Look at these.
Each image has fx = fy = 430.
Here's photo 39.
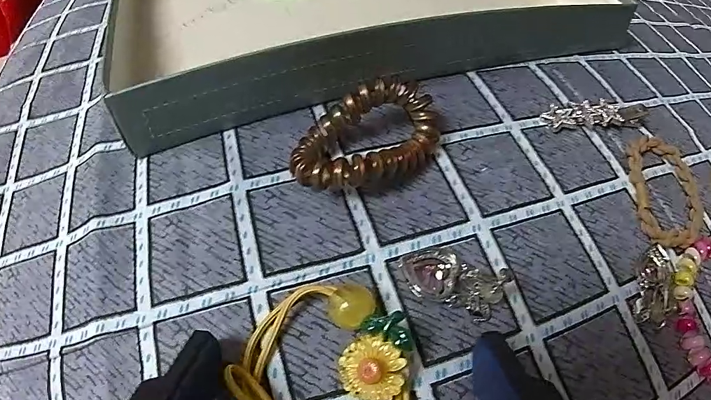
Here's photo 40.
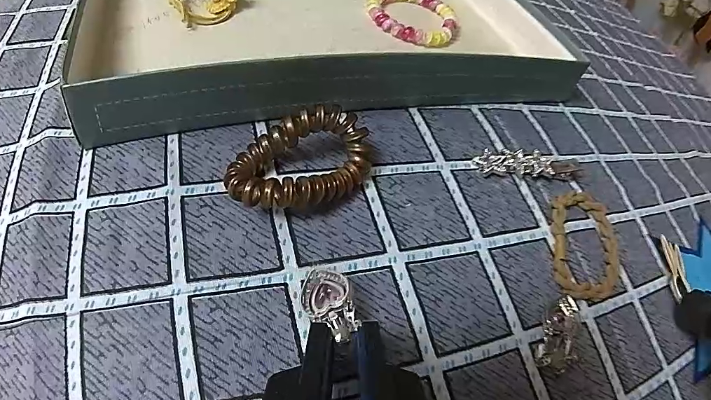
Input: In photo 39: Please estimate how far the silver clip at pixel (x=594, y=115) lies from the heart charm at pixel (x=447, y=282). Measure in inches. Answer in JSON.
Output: {"result_in": 4.8}
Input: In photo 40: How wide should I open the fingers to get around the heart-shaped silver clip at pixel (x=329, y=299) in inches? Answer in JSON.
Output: {"result_in": 0.6}
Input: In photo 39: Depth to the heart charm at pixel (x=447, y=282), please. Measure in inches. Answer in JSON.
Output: {"result_in": 5.1}
